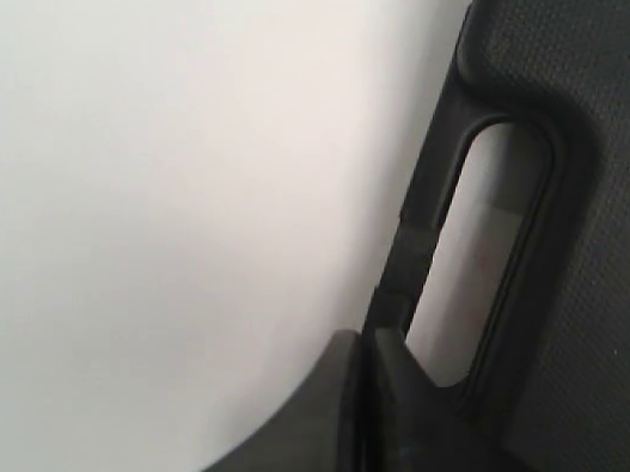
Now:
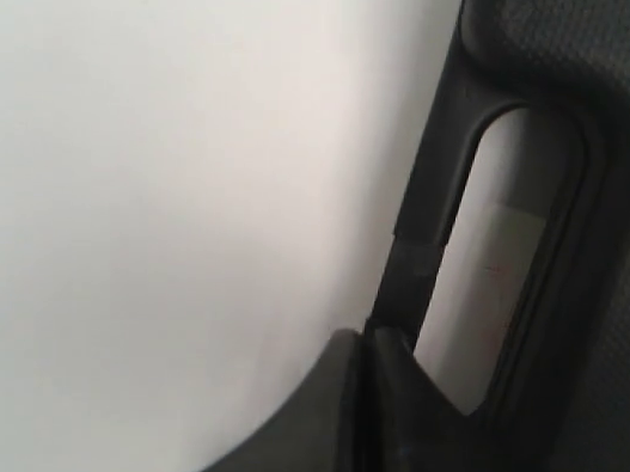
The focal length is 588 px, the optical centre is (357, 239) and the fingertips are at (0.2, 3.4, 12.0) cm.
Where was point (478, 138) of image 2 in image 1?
[468, 145]
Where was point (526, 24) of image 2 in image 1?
[505, 55]
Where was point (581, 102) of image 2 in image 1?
[547, 115]
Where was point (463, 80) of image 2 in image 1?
[457, 97]
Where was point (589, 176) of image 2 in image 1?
[553, 172]
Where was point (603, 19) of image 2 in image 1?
[562, 53]
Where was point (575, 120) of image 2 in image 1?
[543, 130]
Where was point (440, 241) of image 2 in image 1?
[436, 228]
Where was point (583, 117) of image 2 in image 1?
[549, 127]
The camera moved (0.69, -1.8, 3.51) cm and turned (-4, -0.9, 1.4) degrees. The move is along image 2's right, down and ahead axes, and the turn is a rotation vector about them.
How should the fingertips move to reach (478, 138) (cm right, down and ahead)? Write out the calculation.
Same point in image 1: (468, 145)
Lens distortion: small
Without the rotation = (468, 145) rotated by (4, 0.9, -1.4) degrees = (476, 99)
Disparity in y = 99 - 138 = -39 px
Pixels from centre = 99 - 239 = -140 px
Depth = (focal length * move down - pixels from centre * move ahead) / disparity = (588 * (-1.8) - (-140) * 3.51) / (-39) = (-1058.4 - (-491.4)) / (-39) = -567 / (-39) = 14.5 cm
Right of the camera = (x - centre x) * depth / focal length = (478 - 357) * 14.5 / 588 = 3.0 cm
Down from the camera = (y - centre y) * depth / focal length = (138 - 239) * 14.5 / 588 = -2.5 cm
From the fingertips = (right, down, depth) - fingertips = (3.0, -2.5, 14.5) - (0.2, 3.4, 12.0) = (2.8, -5.9, 2.5) cm
Between the fingers? no
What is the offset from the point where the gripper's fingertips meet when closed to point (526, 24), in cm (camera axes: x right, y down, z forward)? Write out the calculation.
Same point in image 1: (505, 55)
Lens distortion: small
Without the rotation = (505, 55) rotated by (4, 0.9, -1.4) degrees = (514, 4)
Disparity in y = 4 - 24 = -20 px
Pixels from centre = 4 - 239 = -235 px
Depth = (focal length * move down - pixels from centre * move ahead) / disparity = (588 * (-1.8) - (-235) * 3.51) / (-20) = (-1058.4 - (-824.85)) / (-20) = -233.55 / (-20) = 11.7 cm
Right of the camera = (x - centre x) * depth / focal length = (526 - 357) * 11.7 / 588 = 3.4 cm
Down from the camera = (y - centre y) * depth / focal length = (24 - 239) * 11.7 / 588 = -4.3 cm
From the fingertips = (right, down, depth) - fingertips = (3.4, -4.3, 11.7) - (0.2, 3.4, 12.0) = (3.2, -7.7, -0.3) cm
Between the fingers? no
